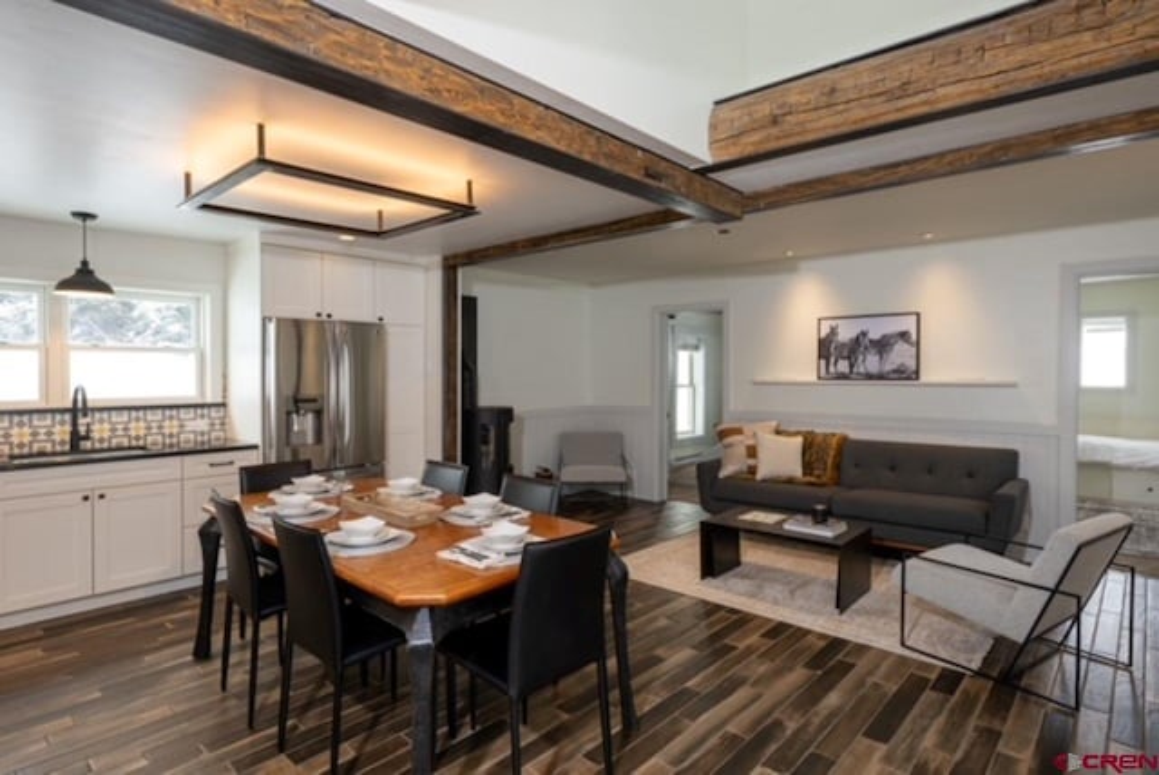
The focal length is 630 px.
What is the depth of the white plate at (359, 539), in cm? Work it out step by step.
Edges: (325, 538), (403, 533)
True size ≈ 29.5 cm
Size in pixels = √((403 - 325)² + (538 - 533)²) = 78 px
Distance = focal length × true size / size in pixels = 630 × 29.5 / 78 = 238.3 cm
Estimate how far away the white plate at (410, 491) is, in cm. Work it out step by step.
Edges: (378, 488), (442, 493)
True size ≈ 32.6 cm
Size in pixels = √((442 - 378)² + (493 - 488)²) = 64 px
Distance = focal length × true size / size in pixels = 630 × 32.6 / 64 = 320.9 cm
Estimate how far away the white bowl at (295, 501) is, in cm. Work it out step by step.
Edges: (272, 501), (316, 501)
True size ≈ 20.2 cm
Size in pixels = 316 - 272 = 44 px
Distance = focal length × true size / size in pixels = 630 × 20.2 / 44 = 289.2 cm
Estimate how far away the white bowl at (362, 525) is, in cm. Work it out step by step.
Edges: (339, 527), (385, 524)
True size ≈ 17.6 cm
Size in pixels = √((385 - 339)² + (527 - 524)²) = 46 px
Distance = focal length × true size / size in pixels = 630 × 17.6 / 46 = 241.0 cm
